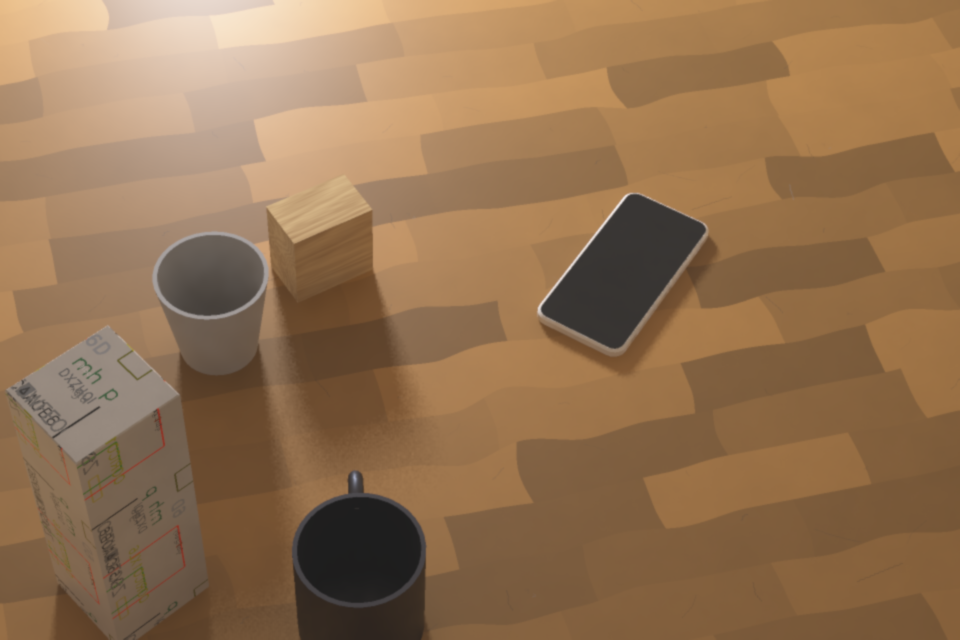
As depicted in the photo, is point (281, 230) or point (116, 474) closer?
point (116, 474)

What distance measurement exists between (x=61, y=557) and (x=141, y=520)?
0.091 m

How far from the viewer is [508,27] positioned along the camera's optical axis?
1.551 meters

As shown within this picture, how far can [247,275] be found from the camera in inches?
51.31

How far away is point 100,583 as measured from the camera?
1109 mm

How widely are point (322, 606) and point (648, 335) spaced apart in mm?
363

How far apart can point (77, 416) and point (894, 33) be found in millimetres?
843

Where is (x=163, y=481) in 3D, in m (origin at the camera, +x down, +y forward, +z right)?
(0.095, 1.080, -0.186)

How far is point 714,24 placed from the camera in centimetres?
156.3

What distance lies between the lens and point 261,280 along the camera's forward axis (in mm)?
1283

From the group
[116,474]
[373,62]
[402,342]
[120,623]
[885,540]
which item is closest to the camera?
[116,474]

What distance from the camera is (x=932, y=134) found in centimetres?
148.8

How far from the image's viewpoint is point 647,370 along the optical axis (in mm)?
1325

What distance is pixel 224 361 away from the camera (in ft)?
4.243

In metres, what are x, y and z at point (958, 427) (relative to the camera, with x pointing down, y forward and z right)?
(0.076, 1.303, 0.339)

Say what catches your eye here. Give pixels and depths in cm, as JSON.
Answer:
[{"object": "block", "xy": [320, 237], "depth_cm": 131.4}, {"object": "mug", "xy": [359, 568], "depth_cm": 120.8}]

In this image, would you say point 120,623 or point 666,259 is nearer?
point 120,623

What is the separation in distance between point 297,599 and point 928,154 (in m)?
0.655
